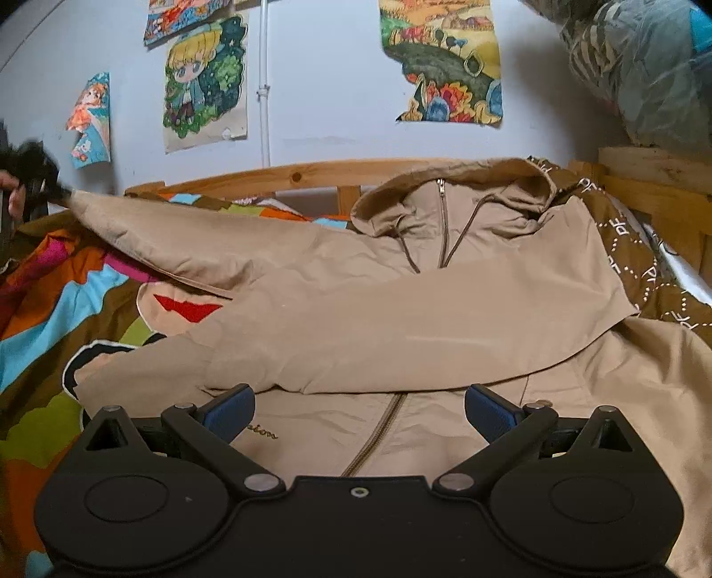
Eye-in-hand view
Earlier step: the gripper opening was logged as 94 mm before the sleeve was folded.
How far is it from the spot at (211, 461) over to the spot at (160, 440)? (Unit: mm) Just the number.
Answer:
30
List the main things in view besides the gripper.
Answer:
Jacket, patterned bedding, wooden bed frame, wall pictures, plastic-wrapped bundle
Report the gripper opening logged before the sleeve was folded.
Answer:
The logged gripper opening was 94 mm.
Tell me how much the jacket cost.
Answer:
I can't tell the jacket's price from a photo.
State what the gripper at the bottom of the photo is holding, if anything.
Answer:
The gripper's jaws are open and it isn't holding anything.
